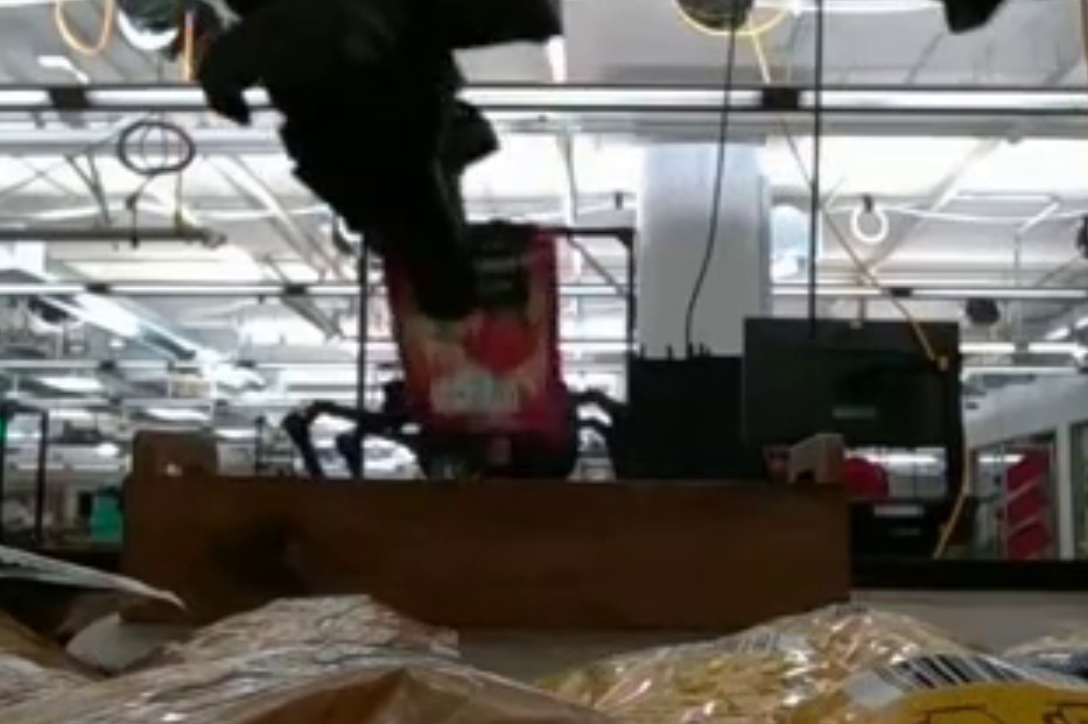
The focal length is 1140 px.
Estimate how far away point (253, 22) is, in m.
0.34
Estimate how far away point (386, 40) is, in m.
0.35
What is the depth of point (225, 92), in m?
0.34
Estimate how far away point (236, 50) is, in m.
0.34
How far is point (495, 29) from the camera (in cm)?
43.1
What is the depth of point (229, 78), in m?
0.34
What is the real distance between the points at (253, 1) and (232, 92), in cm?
2.7
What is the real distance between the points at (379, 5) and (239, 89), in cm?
5.0
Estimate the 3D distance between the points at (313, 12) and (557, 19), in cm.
11.6
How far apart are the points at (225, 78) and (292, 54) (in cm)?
2.2
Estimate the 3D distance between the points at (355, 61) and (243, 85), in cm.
7.1
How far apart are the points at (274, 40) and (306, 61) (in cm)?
1.0
